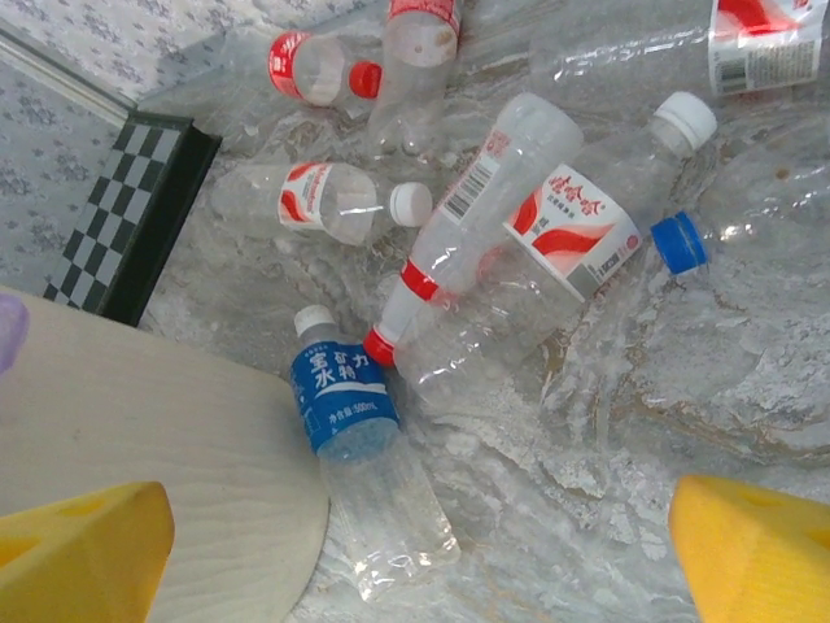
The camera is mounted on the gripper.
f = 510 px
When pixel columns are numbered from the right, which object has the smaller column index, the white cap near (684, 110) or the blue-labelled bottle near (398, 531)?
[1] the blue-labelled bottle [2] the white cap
[2] the white cap
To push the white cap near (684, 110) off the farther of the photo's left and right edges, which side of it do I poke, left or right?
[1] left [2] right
[2] right
